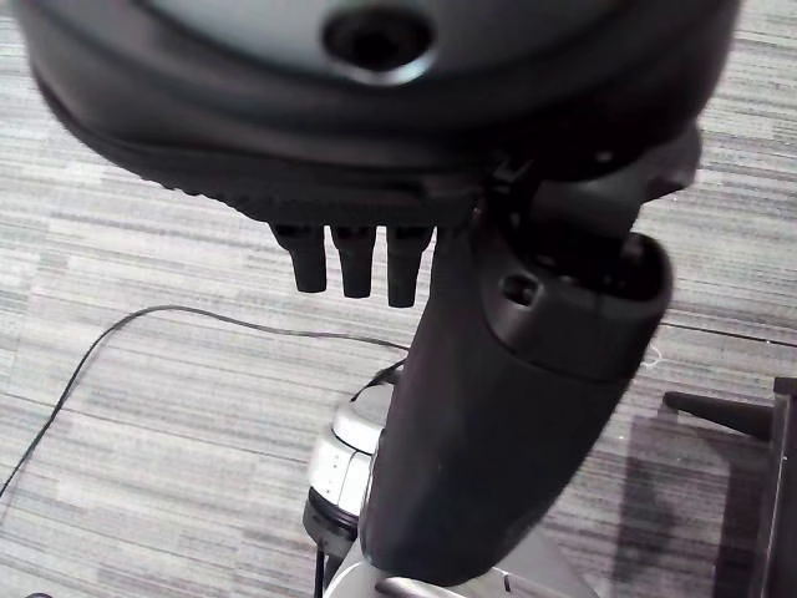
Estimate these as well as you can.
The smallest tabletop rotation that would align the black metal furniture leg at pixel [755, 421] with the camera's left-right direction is 14 degrees.
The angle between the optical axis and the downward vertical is 9 degrees.
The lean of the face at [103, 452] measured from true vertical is 90 degrees.
